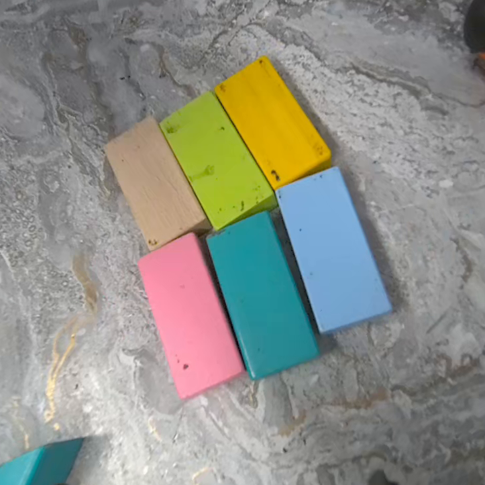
What does the pink block at pixel (x=203, y=358) measure across in m? Answer in a sentence.

The real width of the pink block at pixel (x=203, y=358) is roughly 0.024m.

Please give distance of the pink block at pixel (x=203, y=358) from the yellow block at pixel (x=274, y=126). In m, please. Answer in a sentence.

As the crow flies, the pink block at pixel (x=203, y=358) to the yellow block at pixel (x=274, y=126) is 0.079m.

The length of the pink block at pixel (x=203, y=358) is what in m? Answer in a sentence.

The actual length of the pink block at pixel (x=203, y=358) is close to 0.050m.

